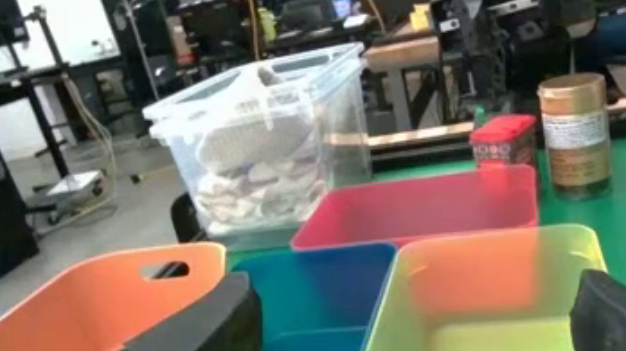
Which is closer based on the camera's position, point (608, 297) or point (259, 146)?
point (608, 297)

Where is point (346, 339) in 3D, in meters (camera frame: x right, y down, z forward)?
(0.027, 0.129, 0.451)

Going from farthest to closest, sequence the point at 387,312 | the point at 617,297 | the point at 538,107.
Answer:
the point at 538,107 > the point at 387,312 > the point at 617,297

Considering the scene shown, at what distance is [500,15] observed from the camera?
0.551 m

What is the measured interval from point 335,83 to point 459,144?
0.283m

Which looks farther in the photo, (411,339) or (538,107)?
(538,107)

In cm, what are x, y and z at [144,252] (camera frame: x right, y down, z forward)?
(-13.8, 6.5, 49.4)

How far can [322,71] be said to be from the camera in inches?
24.72

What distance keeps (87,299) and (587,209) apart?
1.551ft

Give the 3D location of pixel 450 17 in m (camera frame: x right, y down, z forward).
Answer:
(0.141, -0.161, 0.591)

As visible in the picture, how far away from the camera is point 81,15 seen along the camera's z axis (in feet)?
12.055

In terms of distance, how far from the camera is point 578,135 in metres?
0.585

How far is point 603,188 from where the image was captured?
597 millimetres

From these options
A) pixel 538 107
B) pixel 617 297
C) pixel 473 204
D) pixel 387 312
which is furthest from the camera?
pixel 538 107

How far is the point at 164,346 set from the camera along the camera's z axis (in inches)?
2.94

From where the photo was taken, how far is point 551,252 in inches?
15.21

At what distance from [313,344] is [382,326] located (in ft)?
0.465

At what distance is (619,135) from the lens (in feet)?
2.472

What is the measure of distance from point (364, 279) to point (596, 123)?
318mm

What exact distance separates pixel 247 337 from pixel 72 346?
432 millimetres

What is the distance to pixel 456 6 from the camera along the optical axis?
0.563 m

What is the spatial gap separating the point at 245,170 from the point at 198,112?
76 millimetres

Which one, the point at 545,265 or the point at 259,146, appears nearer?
the point at 545,265
